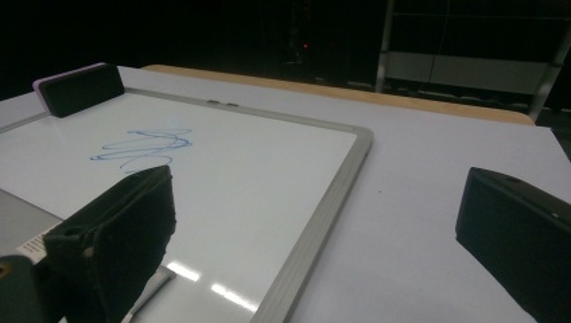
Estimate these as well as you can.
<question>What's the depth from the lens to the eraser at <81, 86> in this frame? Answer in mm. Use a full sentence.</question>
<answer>Looking through the camera, the eraser at <81, 86> is about 419 mm away.</answer>
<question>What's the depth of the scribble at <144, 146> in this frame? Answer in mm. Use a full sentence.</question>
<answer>Looking through the camera, the scribble at <144, 146> is about 334 mm away.</answer>
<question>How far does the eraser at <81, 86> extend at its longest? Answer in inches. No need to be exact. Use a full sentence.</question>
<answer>At full length, the eraser at <81, 86> measures close to 4 in.</answer>
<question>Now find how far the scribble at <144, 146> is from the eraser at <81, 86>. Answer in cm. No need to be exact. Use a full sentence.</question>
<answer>As the crow flies, the eraser at <81, 86> to the scribble at <144, 146> is 18 cm.</answer>
